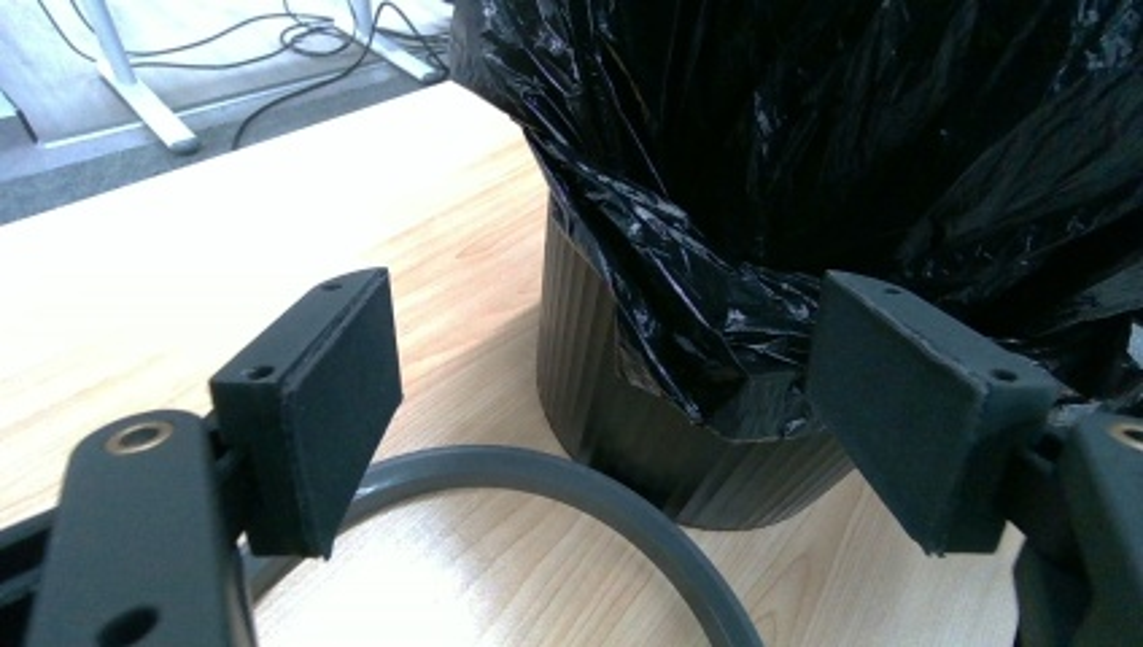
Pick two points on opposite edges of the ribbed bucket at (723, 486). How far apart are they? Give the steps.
Actual size ≈ 16.1 cm
Opposite edges: (540, 321), (790, 513)
Size in pixels = √((790 − 540)² + (513 − 321)²) = 315 px
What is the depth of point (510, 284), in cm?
41.1
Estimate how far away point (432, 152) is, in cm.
51.1
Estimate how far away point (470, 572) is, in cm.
27.3
